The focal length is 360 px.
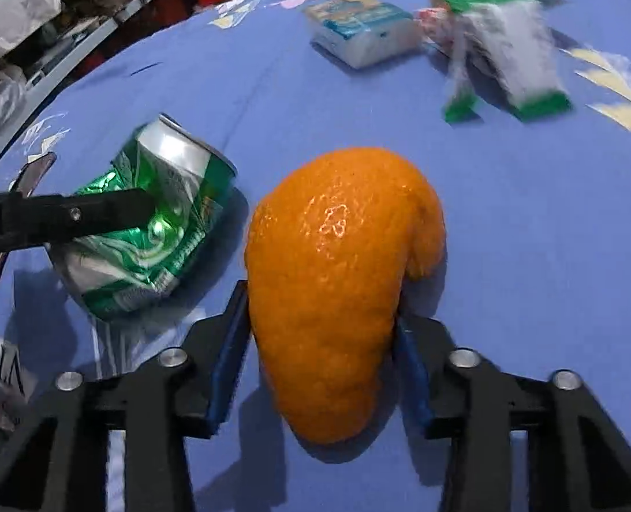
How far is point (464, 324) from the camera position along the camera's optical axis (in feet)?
0.397

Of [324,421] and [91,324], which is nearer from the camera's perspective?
[324,421]

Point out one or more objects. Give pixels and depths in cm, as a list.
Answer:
- small carton [362,30]: 20.8 cm
- can [155,227]: 14.7 cm
- orange peel [345,275]: 8.8 cm
- crumpled green-and-white wrapper [501,51]: 15.3 cm

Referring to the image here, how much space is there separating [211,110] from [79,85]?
452 millimetres

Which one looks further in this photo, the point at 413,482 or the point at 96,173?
the point at 96,173

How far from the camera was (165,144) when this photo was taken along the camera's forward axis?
0.475 feet

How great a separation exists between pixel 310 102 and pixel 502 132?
0.415 feet

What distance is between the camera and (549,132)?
0.504 feet

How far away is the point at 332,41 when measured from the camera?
23.1 centimetres

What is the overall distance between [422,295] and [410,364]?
53 millimetres

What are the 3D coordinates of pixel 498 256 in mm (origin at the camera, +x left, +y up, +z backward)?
(-73, -2, -130)

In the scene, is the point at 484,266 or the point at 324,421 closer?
the point at 324,421

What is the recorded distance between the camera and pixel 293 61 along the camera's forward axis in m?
0.270

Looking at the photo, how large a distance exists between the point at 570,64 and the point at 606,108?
5.8cm

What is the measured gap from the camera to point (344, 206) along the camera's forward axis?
0.092 m

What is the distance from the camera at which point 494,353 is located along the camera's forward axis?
11.2 centimetres

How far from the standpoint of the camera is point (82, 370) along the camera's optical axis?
0.156 meters

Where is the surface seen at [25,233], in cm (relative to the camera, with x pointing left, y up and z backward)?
(11.0, 0.4, -10.2)
